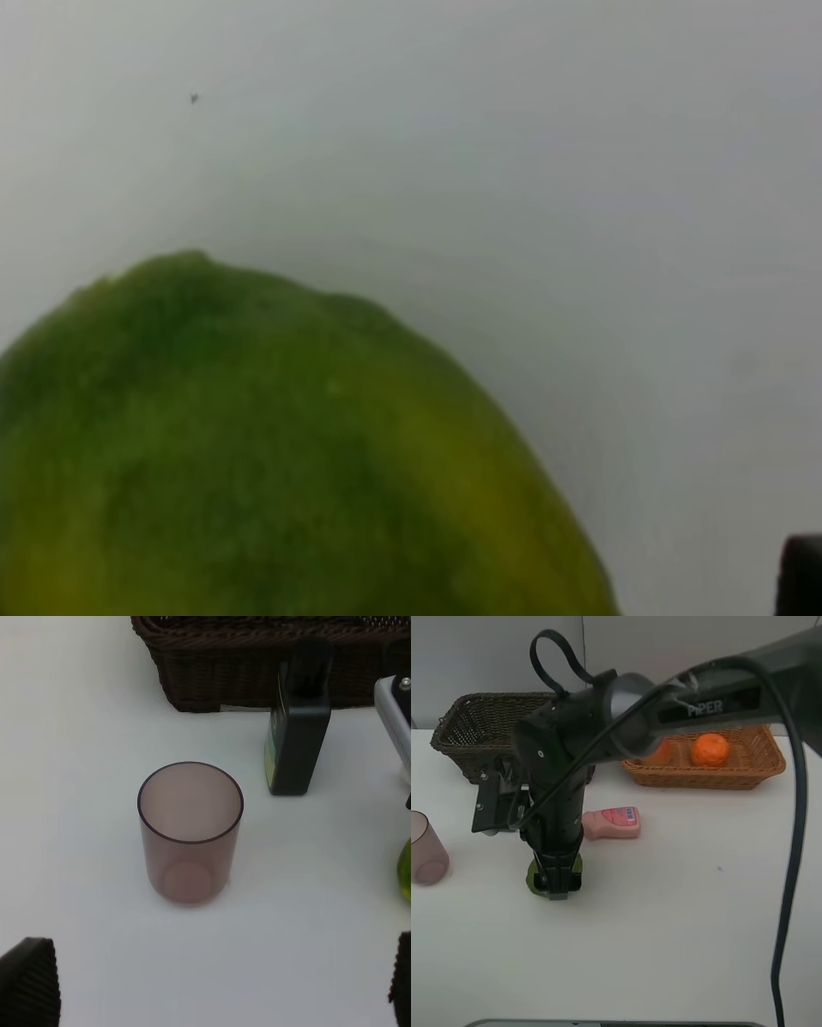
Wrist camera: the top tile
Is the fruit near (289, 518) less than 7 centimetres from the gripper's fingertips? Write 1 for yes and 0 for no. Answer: 1
